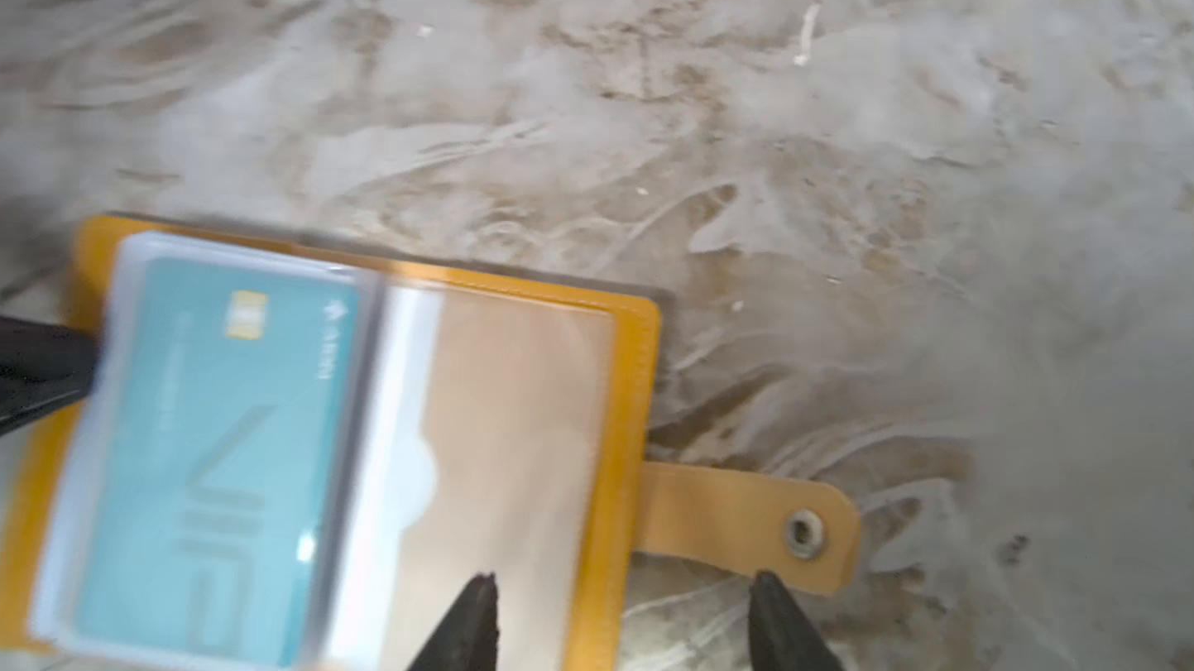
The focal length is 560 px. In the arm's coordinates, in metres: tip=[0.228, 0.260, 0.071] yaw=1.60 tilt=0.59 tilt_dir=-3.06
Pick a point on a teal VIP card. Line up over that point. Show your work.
Teal VIP card: pixel (197, 577)
Where the gripper would land: (625, 524)
Offset right in the image ≈ -0.103 m
Offset up in the image ≈ -0.009 m
Image right, in the arm's axes = (cos(yaw), sin(yaw)) = (cos(1.60), sin(1.60)) = (-0.029, 1.000)
Image up, in the arm's axes = (-sin(yaw), cos(yaw)) = (-1.000, -0.029)
Move = offset right × image right + offset up × image up = -0.103 × (-0.029, 1.000) + (-0.009) × (-1.000, -0.029) = (0.012, -0.103) m
New position = tip + move = (0.228, 0.260) + (0.012, -0.103) = (0.240, 0.157) m
Length of the move = √(0.012² + (-0.103)²) = 0.104 m
Already lined up (within 0.02 m)? 0.104 ≥ 0.02, so no
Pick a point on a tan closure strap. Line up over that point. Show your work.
Tan closure strap: pixel (743, 523)
Where the gripper would land: (625, 524)
Offset right in the image ≈ 0.028 m
Offset up in the image ≈ 0.004 m
Image right, in the arm's axes = (cos(yaw), sin(yaw)) = (cos(1.60), sin(1.60)) = (-0.029, 1.000)
Image up, in the arm's axes = (-sin(yaw), cos(yaw)) = (-1.000, -0.029)
Move = offset right × image right + offset up × image up = 0.028 × (-0.029, 1.000) + 0.004 × (-1.000, -0.029) = (-0.005, 0.028) m
New position = tip + move = (0.228, 0.260) + (-0.005, 0.028) = (0.223, 0.288) m
Length of the move = √((-0.005)² + 0.028²) = 0.028 m
Already lined up (within 0.02 m)? 0.028 ≥ 0.02, so no
